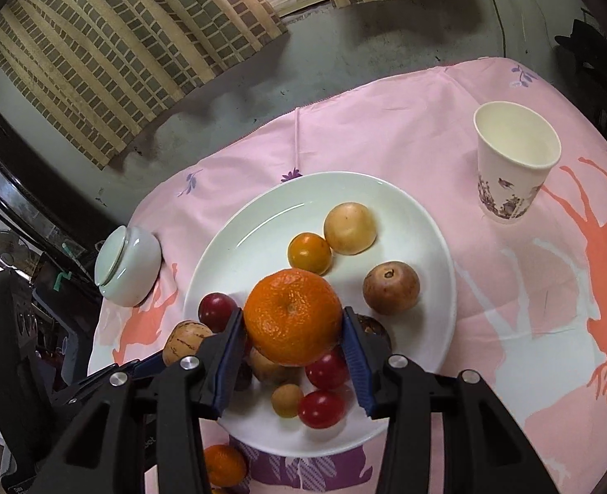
Query: From where this photo was taken, how far away is the spot at (211, 232)?
Result: 32.1 cm.
Query: Farther one, the spot at (131, 213) or the spot at (218, 57)?
Result: The spot at (131, 213).
Query: How far back from the lens is the spot at (368, 207)?
Result: 22.5 cm.
Query: distance the spot at (131, 213) and the spot at (211, 232)
Result: 118.1 cm.
Query: Of the spot at (338, 52) and the spot at (464, 173), which one is farther from the camera?
Result: The spot at (338, 52).
